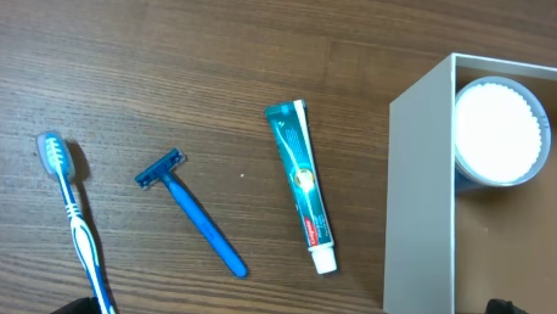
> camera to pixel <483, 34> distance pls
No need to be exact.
about 39 cm
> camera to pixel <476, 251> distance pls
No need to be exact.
about 34 cm
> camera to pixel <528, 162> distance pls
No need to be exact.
about 28 cm
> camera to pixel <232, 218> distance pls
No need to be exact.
about 32 cm
